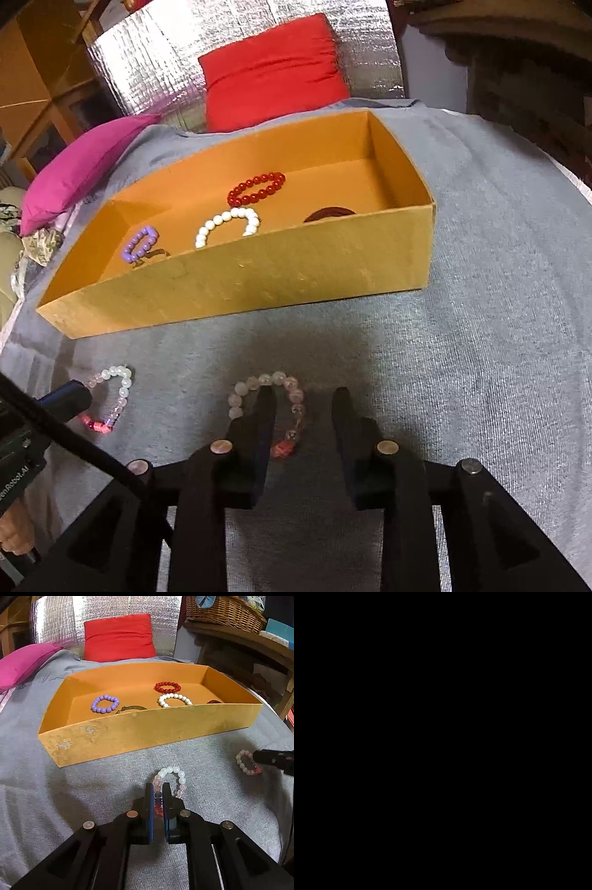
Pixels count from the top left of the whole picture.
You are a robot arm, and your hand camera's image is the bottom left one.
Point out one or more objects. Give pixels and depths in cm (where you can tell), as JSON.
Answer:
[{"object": "wicker basket", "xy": [223, 610]}, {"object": "magenta cushion", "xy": [15, 668]}, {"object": "red cushion", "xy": [119, 636], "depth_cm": 59.9}, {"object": "white-and-pink bracelet", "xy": [173, 774]}, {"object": "orange box", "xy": [146, 731], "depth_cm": 16.5}]

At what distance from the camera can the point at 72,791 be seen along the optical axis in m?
0.14

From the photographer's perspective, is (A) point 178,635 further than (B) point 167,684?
Yes

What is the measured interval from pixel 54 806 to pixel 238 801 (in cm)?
22.6

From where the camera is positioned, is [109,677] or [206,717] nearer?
[206,717]

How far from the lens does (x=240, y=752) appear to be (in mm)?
183

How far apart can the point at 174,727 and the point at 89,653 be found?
27.87 inches

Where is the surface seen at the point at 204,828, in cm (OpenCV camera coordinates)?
(3.1, 4.7, 6.0)

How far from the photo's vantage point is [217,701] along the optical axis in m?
0.27

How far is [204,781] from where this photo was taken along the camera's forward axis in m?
0.15

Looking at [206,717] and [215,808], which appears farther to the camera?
[206,717]

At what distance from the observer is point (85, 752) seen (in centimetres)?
15.8

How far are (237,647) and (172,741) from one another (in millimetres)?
972

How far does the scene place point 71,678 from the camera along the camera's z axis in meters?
0.25

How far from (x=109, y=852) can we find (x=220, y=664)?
115.2 cm

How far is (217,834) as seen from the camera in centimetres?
5.9

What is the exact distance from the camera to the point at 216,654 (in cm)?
83.1

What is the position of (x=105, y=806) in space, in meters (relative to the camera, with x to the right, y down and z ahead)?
(-0.045, 0.067, 0.133)
